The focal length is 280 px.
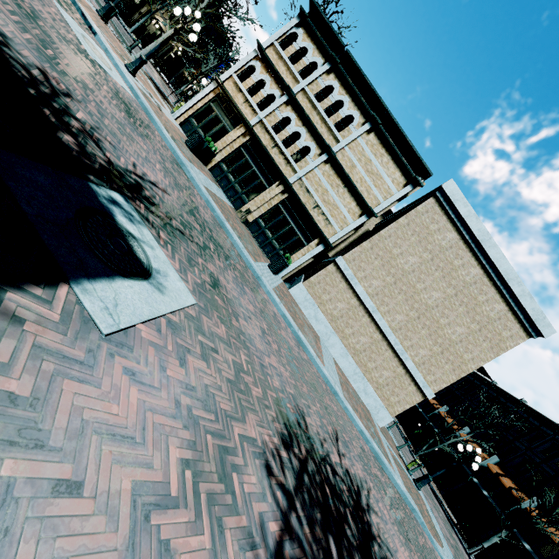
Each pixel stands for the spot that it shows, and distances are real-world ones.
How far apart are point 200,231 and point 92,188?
3.53 metres

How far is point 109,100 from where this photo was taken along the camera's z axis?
23.0 ft

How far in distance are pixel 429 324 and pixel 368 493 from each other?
11046 mm

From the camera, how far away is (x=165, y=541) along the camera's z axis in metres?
1.86

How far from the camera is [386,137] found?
14.9 m

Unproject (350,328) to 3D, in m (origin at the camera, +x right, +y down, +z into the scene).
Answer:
(4.03, 2.79, 15.83)

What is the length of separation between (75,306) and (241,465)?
2318mm

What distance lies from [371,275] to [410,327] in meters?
3.56

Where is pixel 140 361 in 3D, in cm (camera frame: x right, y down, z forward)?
(-131, 77, 262)

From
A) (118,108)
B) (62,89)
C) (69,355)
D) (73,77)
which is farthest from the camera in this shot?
(118,108)

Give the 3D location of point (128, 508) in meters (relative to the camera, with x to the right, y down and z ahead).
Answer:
(-0.96, 1.45, 1.77)

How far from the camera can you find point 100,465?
1778 millimetres

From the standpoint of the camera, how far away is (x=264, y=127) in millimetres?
15672

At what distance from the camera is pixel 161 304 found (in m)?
3.50

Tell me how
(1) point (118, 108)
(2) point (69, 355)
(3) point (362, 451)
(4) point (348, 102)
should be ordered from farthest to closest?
(4) point (348, 102) > (3) point (362, 451) > (1) point (118, 108) > (2) point (69, 355)

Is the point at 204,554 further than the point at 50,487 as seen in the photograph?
Yes

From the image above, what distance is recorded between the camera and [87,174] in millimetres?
3834

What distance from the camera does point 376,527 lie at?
5.65 m

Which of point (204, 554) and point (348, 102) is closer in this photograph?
point (204, 554)

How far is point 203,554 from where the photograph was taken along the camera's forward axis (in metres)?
2.03

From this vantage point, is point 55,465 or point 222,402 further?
point 222,402

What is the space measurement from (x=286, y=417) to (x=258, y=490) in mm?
1920

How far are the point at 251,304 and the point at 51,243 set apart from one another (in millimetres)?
5123
